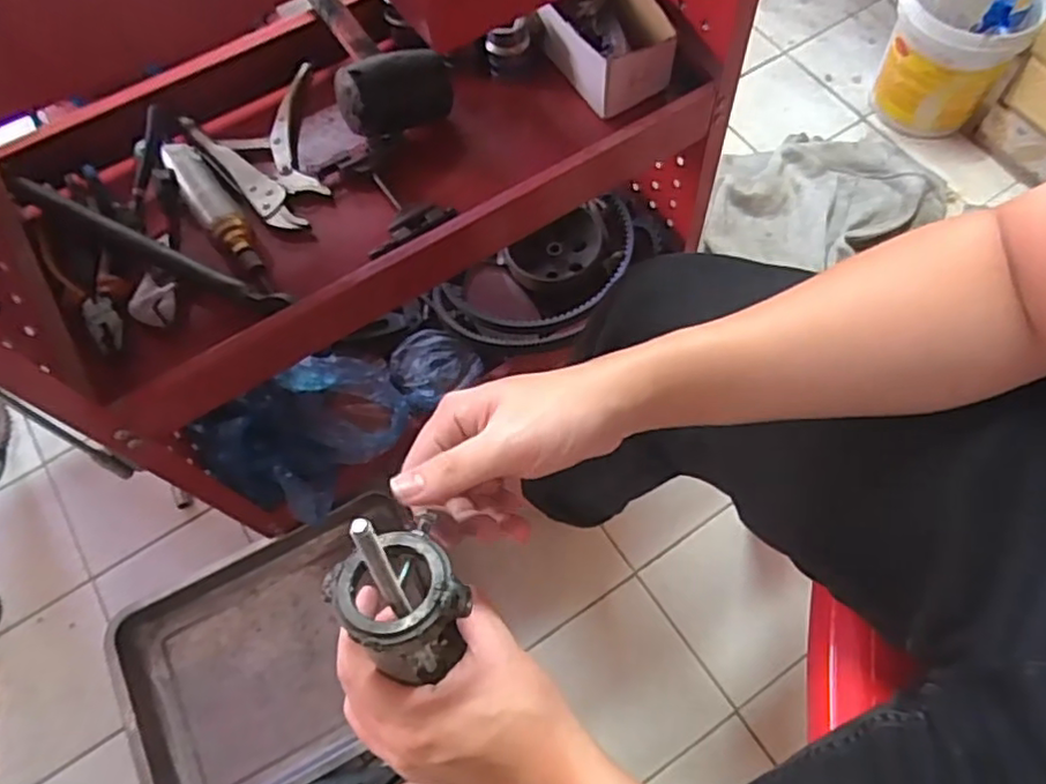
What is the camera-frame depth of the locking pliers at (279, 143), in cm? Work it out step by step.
Edges: (179, 118), (331, 196)
True span parallel to the image plane ≈ 17.4 cm
Span in the image = √((331 − 179)² + (196 − 118)²) = 171 px
Focal length ≈ 690 px
Depth = focal length × true span ÷ span in the image = 690 × 17.4 ÷ 171 = 70.2 cm
